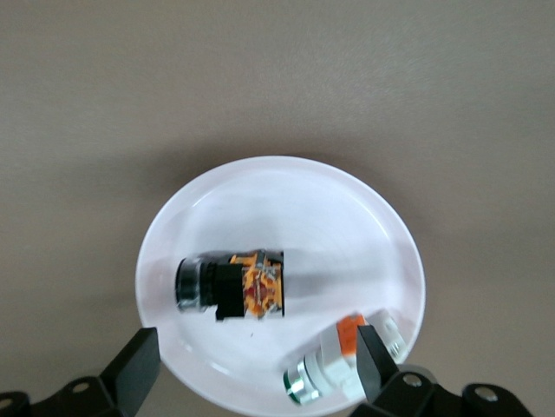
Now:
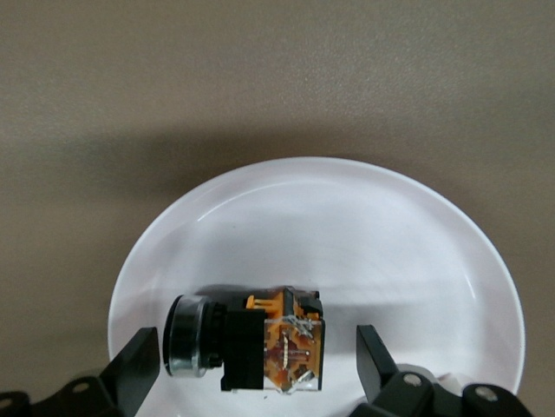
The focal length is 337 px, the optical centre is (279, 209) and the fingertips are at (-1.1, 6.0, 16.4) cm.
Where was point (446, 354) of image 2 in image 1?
[378, 291]
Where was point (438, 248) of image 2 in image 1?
[365, 216]
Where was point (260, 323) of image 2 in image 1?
[239, 270]
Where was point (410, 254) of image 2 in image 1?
[347, 223]
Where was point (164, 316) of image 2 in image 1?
[174, 273]
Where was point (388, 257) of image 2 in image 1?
[331, 224]
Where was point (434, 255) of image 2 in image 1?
[362, 222]
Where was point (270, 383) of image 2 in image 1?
[250, 312]
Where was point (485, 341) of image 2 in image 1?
[403, 280]
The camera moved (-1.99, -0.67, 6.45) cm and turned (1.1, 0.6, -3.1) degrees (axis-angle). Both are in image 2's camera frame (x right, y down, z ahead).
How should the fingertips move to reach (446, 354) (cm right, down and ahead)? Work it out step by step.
Same point in image 1: (378, 291)
Lens distortion: small
With the camera's turn undone = (378, 291) rotated by (-1.1, -0.6, 3.1) degrees = (370, 303)
Disparity in x = 370 - 446 = -76 px
Pixels from centre = 370 - 279 = 91 px
Depth = (focal length * move right - pixels from centre * move ahead) / disparity = (337 * (-1.99) - 91 * 6.45) / (-76) = (-670.63 - 586.95) / (-76) = -1257.58 / (-76) = 16.5 cm
Right of the camera = (x - centre x) * depth / focal length = (446 - 279) * 16.5 / 337 = 8.2 cm
Down from the camera = (y - centre y) * depth / focal length = (354 - 209) * 16.5 / 337 = 7.1 cm
From the fingertips = (right, down, depth) - fingertips = (8.2, 7.1, 16.5) - (-1.1, 6.0, 16.4) = (9.3, 1.1, 0.1) cm
Would the fingertips close on that exact spot? no
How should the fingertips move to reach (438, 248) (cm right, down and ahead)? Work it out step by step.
Same point in image 1: (365, 216)
Lens distortion: small
With the camera's turn undone = (365, 216) rotated by (-1.1, -0.6, 3.1) degrees = (361, 227)
Disparity in x = 361 - 438 = -77 px
Pixels from centre = 361 - 279 = 82 px
Depth = (focal length * move right - pixels from centre * move ahead) / disparity = (337 * (-1.99) - 82 * 6.45) / (-77) = (-670.63 - 528.9) / (-77) = -1199.53 / (-77) = 15.6 cm
Right of the camera = (x - centre x) * depth / focal length = (438 - 279) * 15.6 / 337 = 7.4 cm
Down from the camera = (y - centre y) * depth / focal length = (248 - 209) * 15.6 / 337 = 1.8 cm
From the fingertips = (right, down, depth) - fingertips = (7.4, 1.8, 15.6) - (-1.1, 6.0, 16.4) = (8.5, -4.2, -0.8) cm
Would the fingertips close on that exact spot? no
